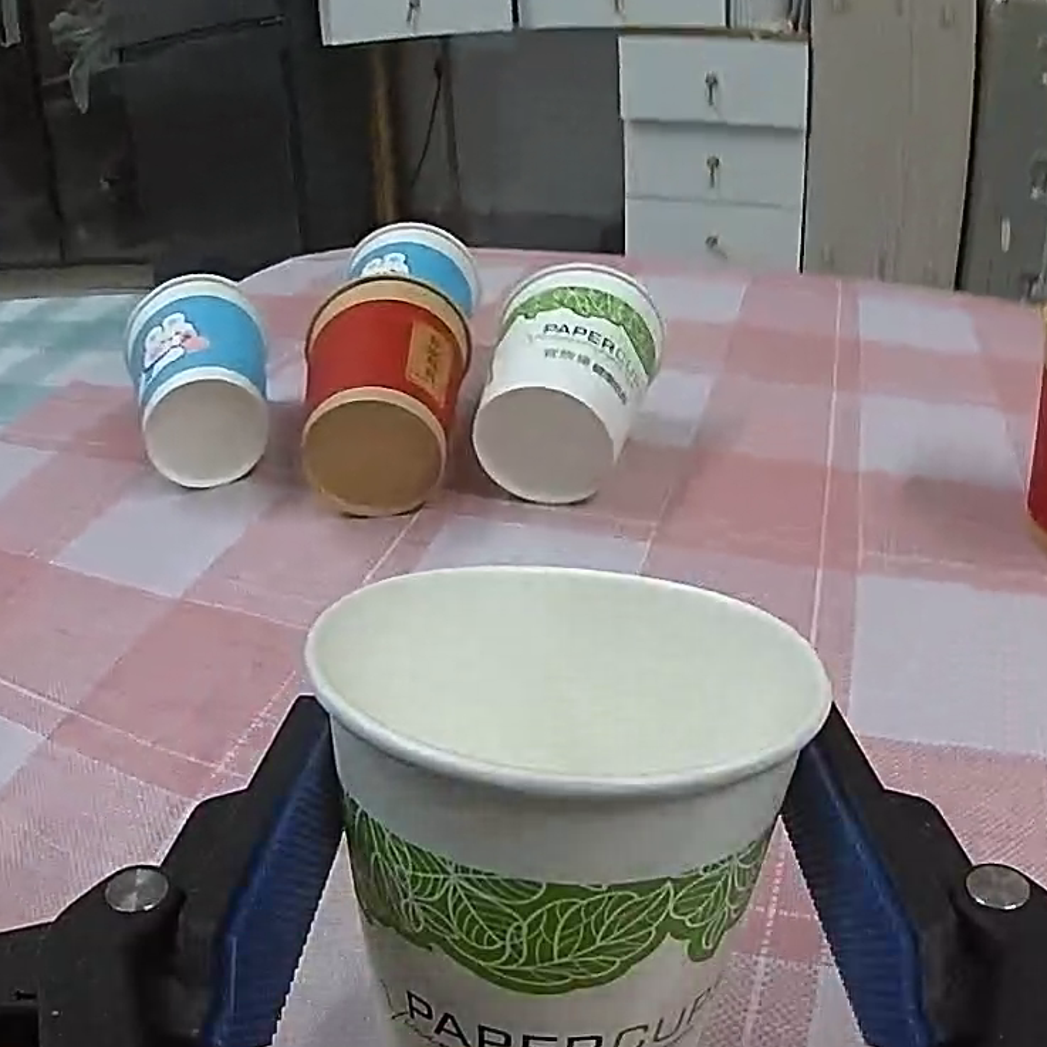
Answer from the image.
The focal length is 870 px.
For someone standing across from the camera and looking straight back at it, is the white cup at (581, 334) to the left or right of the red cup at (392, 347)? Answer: left
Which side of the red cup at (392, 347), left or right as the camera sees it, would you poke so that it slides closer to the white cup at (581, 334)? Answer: left
